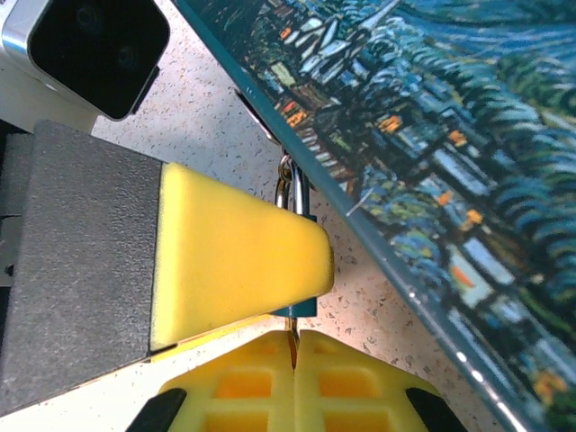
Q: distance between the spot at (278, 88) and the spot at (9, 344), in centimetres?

About 7.3 cm

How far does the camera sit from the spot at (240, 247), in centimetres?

About 6.9 cm

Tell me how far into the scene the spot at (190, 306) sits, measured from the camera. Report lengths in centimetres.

About 6.3 cm

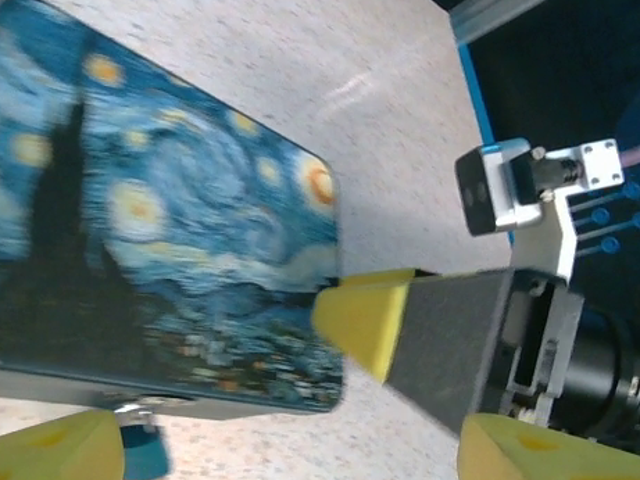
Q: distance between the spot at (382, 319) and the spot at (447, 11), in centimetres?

About 72.2 cm

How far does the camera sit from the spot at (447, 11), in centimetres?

About 79.3 cm

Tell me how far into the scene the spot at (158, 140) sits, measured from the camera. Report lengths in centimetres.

About 20.5 cm

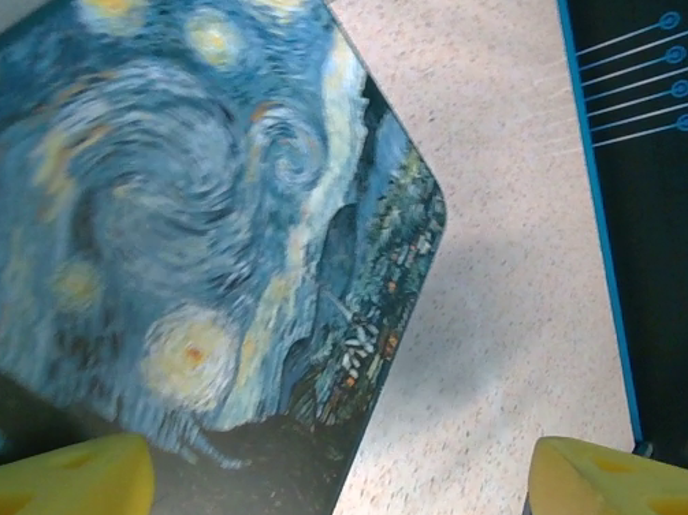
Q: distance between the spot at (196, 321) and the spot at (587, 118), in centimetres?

About 64.2 cm

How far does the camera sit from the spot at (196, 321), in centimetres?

About 11.7 cm

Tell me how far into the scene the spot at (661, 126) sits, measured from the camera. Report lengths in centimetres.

About 60.0 cm

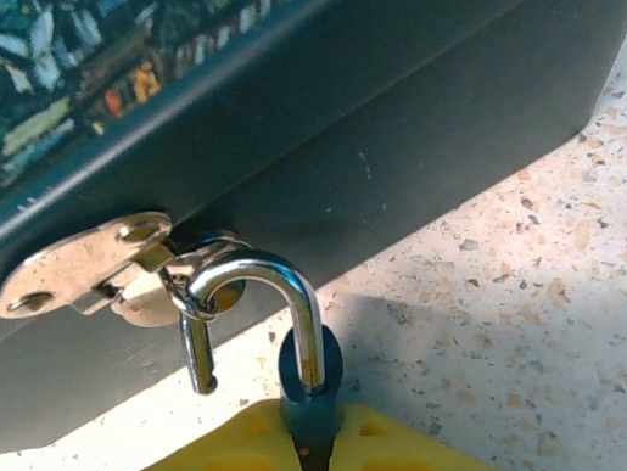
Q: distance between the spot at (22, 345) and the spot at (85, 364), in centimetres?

About 1.8 cm

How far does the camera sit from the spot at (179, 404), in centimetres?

About 11.5 cm

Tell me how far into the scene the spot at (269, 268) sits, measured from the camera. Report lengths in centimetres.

About 6.4 cm

